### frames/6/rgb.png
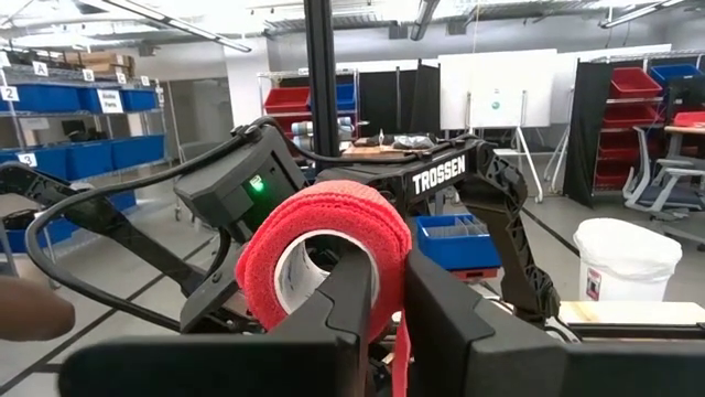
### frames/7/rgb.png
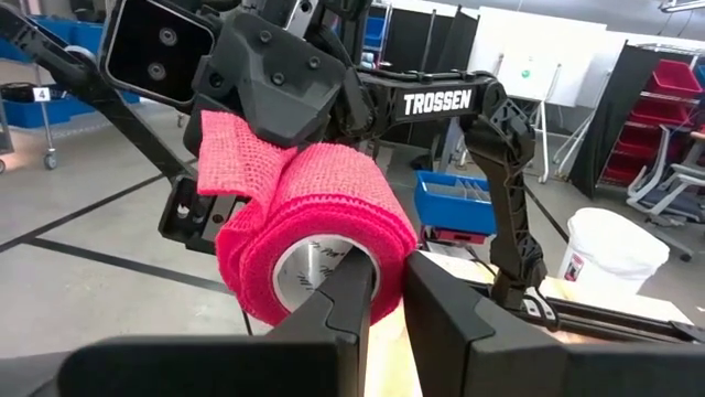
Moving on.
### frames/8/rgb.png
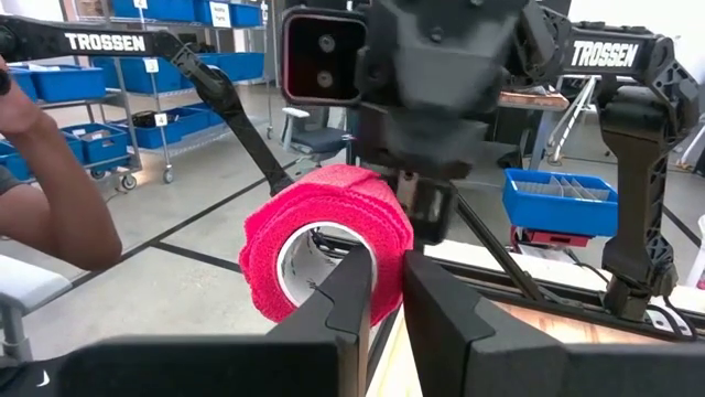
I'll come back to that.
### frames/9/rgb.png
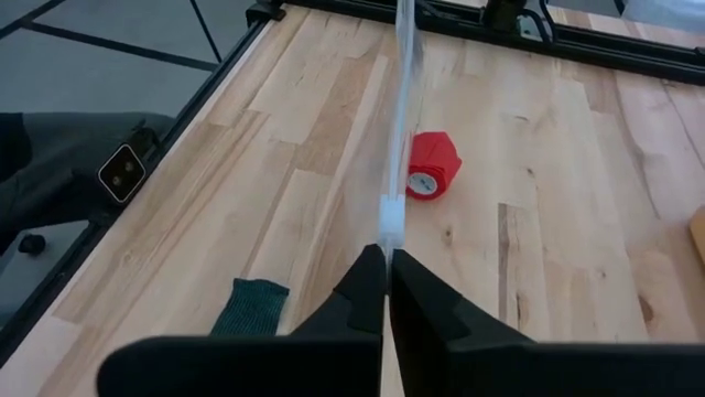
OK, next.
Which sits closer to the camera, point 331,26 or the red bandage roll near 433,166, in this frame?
the red bandage roll near 433,166
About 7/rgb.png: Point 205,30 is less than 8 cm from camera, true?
no
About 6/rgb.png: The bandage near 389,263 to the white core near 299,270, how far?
about 3 cm
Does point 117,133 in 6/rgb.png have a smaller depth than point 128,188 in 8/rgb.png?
no
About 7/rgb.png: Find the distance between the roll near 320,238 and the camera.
about 10 cm
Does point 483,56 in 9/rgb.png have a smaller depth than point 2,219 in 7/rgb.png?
yes
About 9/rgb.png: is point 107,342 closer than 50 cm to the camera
yes
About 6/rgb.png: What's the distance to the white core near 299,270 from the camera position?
about 11 cm
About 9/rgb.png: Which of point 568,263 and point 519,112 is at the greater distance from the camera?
point 519,112
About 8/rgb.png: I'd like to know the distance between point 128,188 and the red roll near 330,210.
about 352 cm
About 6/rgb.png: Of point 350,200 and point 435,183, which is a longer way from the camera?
point 435,183
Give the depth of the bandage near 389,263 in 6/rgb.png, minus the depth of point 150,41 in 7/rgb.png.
-8 cm
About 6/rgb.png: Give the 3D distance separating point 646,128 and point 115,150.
about 499 cm
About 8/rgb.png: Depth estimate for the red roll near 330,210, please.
about 10 cm
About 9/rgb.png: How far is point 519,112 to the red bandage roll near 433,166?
about 22 cm
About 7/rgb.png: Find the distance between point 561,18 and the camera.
about 415 cm
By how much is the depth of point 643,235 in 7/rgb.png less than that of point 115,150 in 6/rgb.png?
159 cm
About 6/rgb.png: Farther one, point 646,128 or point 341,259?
point 646,128
